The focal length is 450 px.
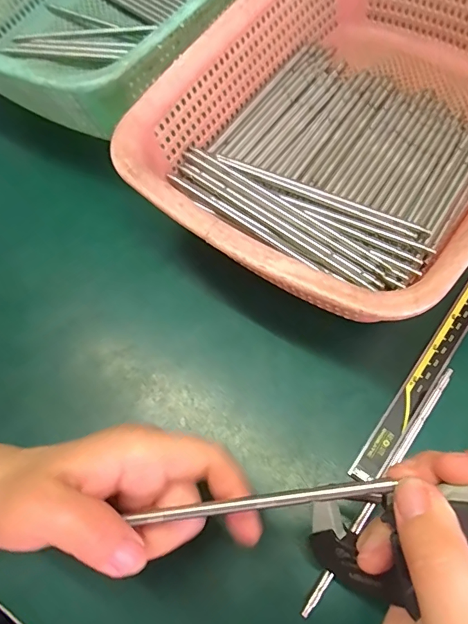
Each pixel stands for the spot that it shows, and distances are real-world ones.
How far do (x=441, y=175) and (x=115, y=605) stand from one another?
13.49 inches

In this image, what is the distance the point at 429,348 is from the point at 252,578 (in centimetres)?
17.5

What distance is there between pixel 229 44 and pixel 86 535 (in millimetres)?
317

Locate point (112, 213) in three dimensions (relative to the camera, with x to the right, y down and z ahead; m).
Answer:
(-0.090, -0.072, 0.365)

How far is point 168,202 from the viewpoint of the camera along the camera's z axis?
26.4 centimetres

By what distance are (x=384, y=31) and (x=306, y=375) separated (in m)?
0.309

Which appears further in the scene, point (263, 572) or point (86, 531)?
point (263, 572)

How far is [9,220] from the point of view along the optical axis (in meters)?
0.374

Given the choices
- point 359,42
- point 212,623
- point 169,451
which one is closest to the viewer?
point 169,451

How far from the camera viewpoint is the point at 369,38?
0.398 m

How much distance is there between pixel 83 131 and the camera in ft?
1.225

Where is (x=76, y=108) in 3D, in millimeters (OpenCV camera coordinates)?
(-110, -142, 355)

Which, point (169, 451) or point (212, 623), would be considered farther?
point (212, 623)

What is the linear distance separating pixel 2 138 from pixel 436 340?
0.379 meters

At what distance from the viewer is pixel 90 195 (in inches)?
14.82

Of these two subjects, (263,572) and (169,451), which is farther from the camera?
(263,572)

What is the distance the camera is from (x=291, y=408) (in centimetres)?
27.5

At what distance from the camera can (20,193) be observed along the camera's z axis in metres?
0.386

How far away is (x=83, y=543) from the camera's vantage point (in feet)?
0.562

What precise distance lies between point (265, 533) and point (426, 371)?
140 millimetres

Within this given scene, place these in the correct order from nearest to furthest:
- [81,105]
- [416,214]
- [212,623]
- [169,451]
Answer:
[169,451] < [212,623] < [416,214] < [81,105]

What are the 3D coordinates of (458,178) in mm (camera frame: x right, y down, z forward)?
(155, -91, 307)

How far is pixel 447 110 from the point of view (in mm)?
349
